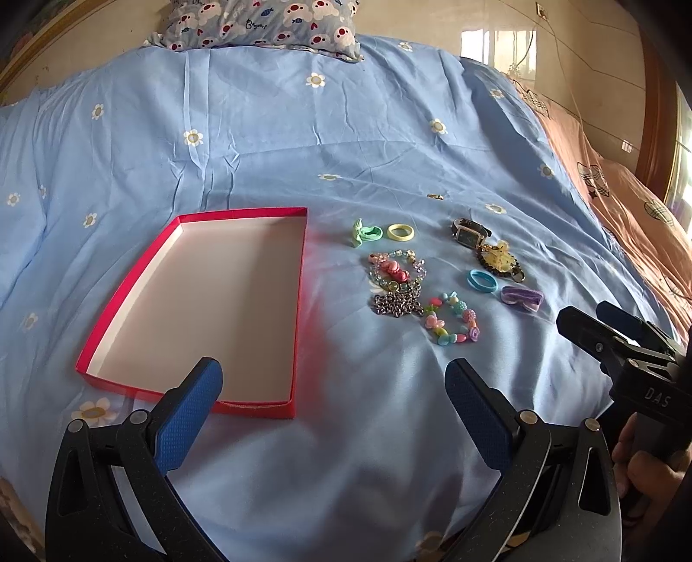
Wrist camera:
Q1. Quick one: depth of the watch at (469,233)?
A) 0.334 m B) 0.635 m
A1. A)

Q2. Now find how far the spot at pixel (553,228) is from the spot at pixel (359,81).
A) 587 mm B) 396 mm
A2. A)

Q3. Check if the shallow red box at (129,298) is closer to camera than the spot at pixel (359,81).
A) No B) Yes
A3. B)

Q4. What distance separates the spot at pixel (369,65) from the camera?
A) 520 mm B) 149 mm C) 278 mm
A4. A)

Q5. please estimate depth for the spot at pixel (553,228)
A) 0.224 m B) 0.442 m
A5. B)

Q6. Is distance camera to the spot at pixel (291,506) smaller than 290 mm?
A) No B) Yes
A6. B)

